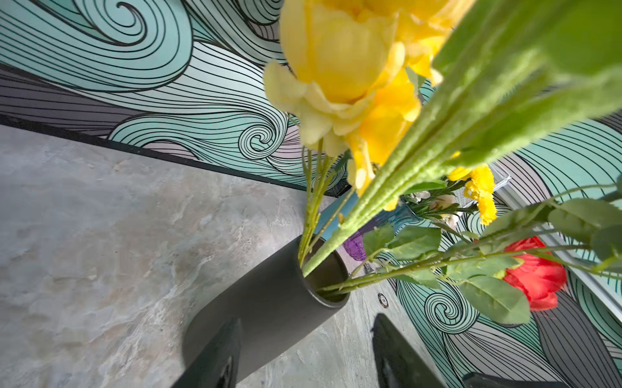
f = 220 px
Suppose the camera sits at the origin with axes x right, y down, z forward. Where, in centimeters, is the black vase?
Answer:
(-2.6, 8.8, 19.1)
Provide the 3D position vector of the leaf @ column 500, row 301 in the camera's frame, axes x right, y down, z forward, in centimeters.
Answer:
(16.8, 8.4, 18.9)
